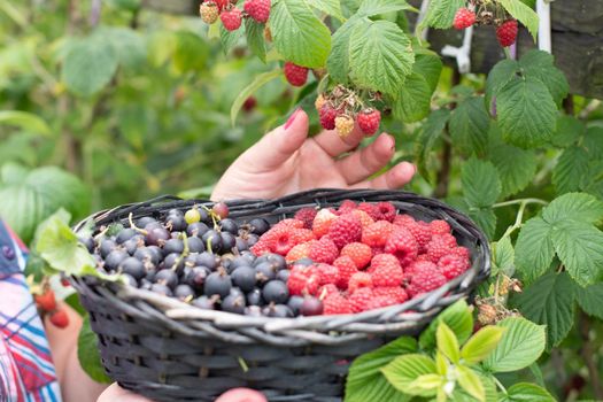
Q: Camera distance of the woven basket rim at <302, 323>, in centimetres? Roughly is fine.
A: Maybe 75cm.
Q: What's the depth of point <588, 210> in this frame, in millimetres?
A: 932mm or so.
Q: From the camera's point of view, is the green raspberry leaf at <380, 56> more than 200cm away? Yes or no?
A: No.
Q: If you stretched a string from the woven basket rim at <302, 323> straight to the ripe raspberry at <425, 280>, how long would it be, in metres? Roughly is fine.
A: Approximately 0.10m.
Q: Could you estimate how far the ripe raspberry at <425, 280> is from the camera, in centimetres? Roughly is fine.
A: The depth is 80cm.
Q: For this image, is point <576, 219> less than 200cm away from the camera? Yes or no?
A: Yes.
